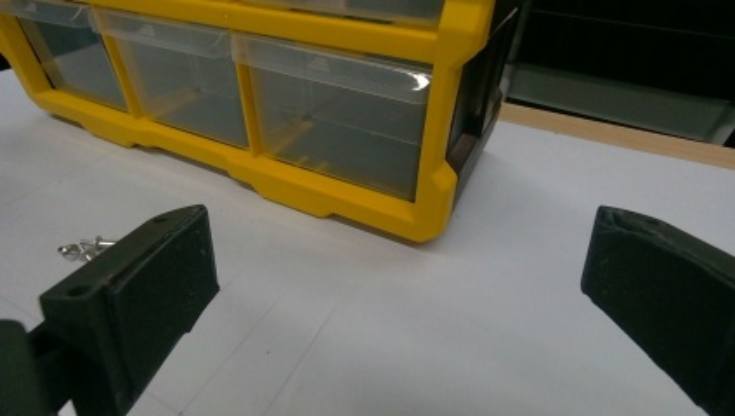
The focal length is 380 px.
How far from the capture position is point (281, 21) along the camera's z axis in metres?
0.183

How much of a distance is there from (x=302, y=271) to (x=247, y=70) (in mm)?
121

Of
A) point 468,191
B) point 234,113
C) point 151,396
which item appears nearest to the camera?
point 151,396

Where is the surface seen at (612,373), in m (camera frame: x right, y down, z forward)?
(0.109, 0.074, 0.166)

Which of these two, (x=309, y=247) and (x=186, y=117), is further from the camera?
(x=186, y=117)

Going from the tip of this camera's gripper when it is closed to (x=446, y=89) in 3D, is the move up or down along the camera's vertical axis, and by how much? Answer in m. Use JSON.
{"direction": "up", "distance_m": 0.058}

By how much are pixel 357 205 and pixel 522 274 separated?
10.1 centimetres

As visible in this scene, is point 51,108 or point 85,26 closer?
point 85,26

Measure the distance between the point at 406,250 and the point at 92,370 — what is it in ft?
0.604

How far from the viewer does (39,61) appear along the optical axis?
327 millimetres

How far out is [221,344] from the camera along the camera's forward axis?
0.578ft

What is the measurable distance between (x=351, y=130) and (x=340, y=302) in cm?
9.4

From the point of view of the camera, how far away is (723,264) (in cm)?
6.6

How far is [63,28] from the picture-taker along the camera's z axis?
0.281 meters

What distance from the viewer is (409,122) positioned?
0.627 ft

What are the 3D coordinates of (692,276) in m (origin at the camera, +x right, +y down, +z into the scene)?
(0.059, 0.012, 0.068)

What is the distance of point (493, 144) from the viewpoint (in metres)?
0.325

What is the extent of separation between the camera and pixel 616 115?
4.240ft

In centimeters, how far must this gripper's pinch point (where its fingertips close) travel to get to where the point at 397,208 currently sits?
10.5

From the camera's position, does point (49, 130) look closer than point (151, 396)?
No

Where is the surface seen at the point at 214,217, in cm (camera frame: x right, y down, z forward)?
(-10.0, 0.7, 24.6)

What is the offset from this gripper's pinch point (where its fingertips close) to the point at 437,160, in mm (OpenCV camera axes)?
(26, -30, 73)

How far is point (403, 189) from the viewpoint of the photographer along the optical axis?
0.716 ft

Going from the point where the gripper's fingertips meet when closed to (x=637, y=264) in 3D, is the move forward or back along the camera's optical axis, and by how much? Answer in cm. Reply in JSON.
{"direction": "back", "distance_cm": 3.5}

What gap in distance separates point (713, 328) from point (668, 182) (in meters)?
0.279

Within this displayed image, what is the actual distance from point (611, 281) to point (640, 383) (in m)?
0.120

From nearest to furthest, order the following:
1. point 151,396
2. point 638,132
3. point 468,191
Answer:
point 151,396
point 468,191
point 638,132
